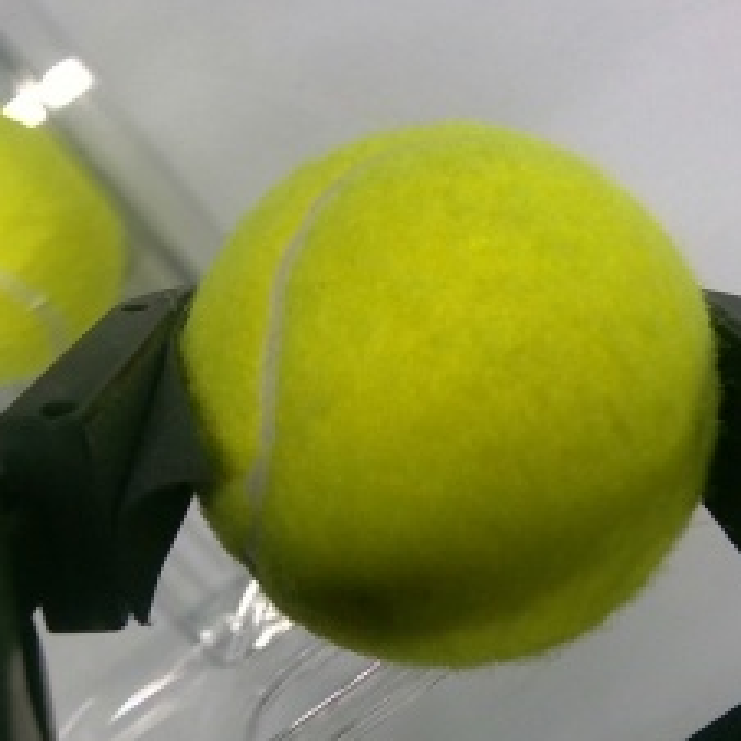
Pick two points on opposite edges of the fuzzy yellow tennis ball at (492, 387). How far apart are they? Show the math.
True size ≈ 5.9 cm
Opposite edges: (210, 440), (713, 346)
Size in the image = sqrt((713 - 210)^2 + (440 - 346)^2) = 512 px
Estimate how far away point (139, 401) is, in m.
0.084
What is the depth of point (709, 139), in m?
0.211
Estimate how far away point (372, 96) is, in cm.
20.4
